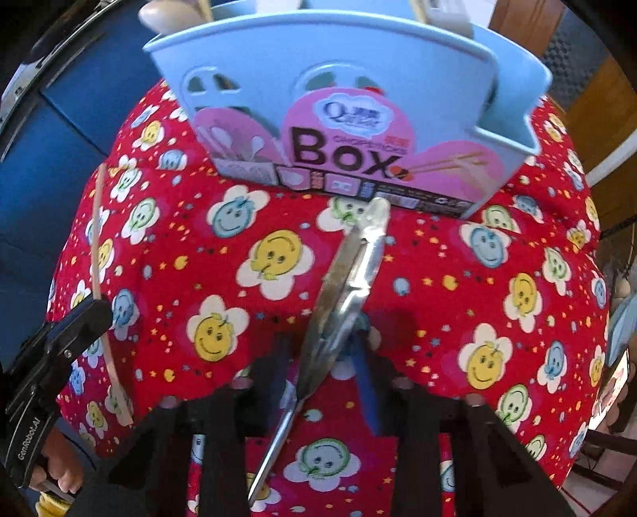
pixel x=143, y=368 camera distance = 12.7 cm
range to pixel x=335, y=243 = 13.3 cm
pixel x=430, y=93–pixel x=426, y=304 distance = 10.1 cm
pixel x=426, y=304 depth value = 12.1 cm
